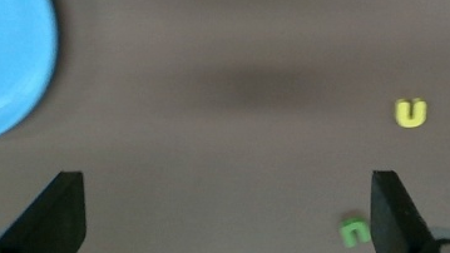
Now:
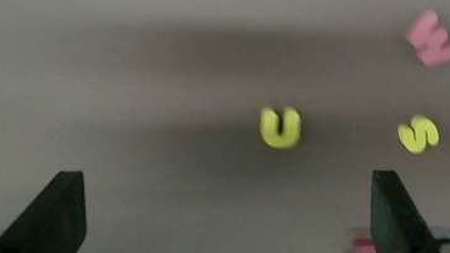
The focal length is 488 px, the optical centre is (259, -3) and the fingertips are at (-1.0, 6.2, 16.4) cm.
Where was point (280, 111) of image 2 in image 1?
[411, 101]
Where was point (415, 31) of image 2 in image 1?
out of view
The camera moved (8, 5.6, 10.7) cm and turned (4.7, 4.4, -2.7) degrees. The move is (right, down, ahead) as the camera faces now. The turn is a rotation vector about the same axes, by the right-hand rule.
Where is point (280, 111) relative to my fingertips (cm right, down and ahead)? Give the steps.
In image 1: (411, 101)
Lens distortion: small
Corrected for the turn = (411, 101) rotated by (-4.7, -4.4, 2.7) degrees = (368, 147)
Parallax in x = 368 − 280 = 88 px
Pixels from centre = 368 − 259 = 109 px
Depth = (focal length × move right − pixels from centre × move ahead) ÷ parallax = (488 × 8 − 109 × 10.7) ÷ 88 = (3904 − 1166.3) ÷ 88 = 2737.7 ÷ 88 = 31.1 cm
Right of the camera = (x − centre x) × depth ÷ focal length = (280 − 259) × 31.1 ÷ 488 = 1.3 cm
Down from the camera = (y − centre y) × depth ÷ focal length = (111 − (-3)) × 31.1 ÷ 488 = 7.3 cm
Offset = (right, down, depth) − fingertips = (1.3, 7.3, 31.1) − (-1.0, 6.2, 16.4) = (2.3, 1.1, 14.7) cm
Between the fingers? no
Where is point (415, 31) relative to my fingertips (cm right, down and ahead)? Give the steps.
In image 1: out of view, so can't triangulate
Depth ≈ 31.5 cm
Right of the camera = (x − centre x) × depth ÷ focal length = (415 − 259) × 31.5 ÷ 488 = 10.1 cm
Down from the camera = (y − centre y) × depth ÷ focal length = (31 − (-3)) × 31.5 ÷ 488 = 2.2 cm
Offset = (right, down, depth) − fingertips = (10.1, 2.2, 31.5) − (-1.0, 6.2, 16.4) = (11.1, -4.0, 15.1) cm
Between the fingers? no
